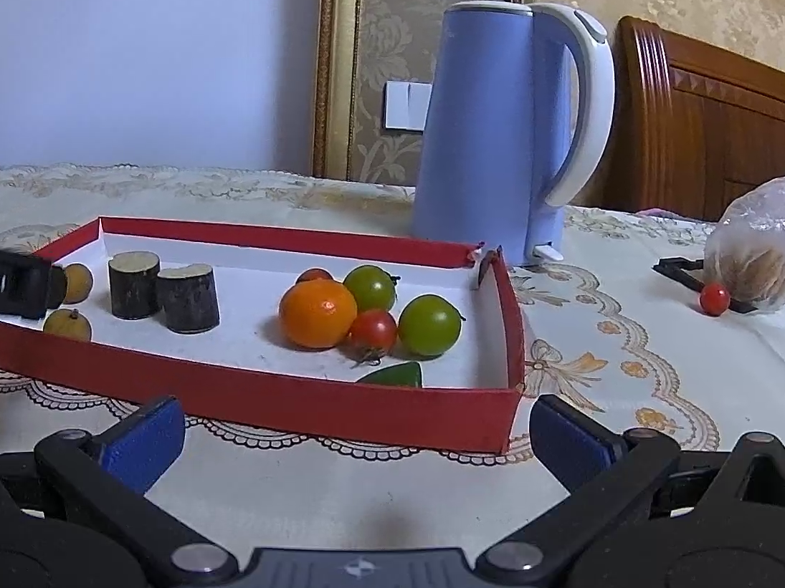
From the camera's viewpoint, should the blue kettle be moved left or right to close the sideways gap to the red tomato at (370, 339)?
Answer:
left
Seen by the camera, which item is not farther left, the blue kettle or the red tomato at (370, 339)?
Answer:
the blue kettle
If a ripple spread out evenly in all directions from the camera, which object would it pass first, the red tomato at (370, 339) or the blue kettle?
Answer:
the red tomato
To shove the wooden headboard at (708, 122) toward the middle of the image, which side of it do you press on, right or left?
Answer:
right
